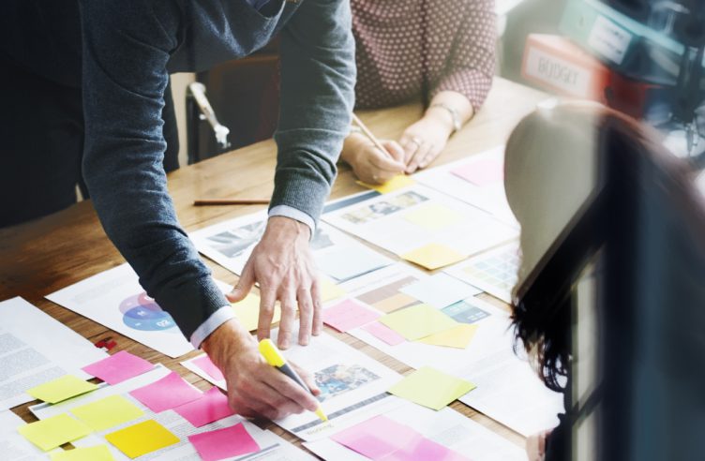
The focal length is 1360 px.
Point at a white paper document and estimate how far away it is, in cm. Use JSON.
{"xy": [322, 247], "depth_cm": 193.7}
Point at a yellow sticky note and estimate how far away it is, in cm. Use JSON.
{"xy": [431, 388], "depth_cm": 161.8}
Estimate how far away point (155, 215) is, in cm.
160.9
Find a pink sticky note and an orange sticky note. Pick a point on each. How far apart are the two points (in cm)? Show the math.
Pink sticky note: at (167, 394), depth ≈ 160.9 cm
Orange sticky note: at (433, 256), depth ≈ 191.0 cm
Offset across the image ≈ 36.7 cm
Depth offset = 191.0 - 160.9 = 30.1 cm
Total distance = sqrt(offset across the image^2 + depth offset^2) = sqrt(36.7^2 + 30.1^2) = 47.5 cm
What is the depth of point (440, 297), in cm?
181.1
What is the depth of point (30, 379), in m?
1.629
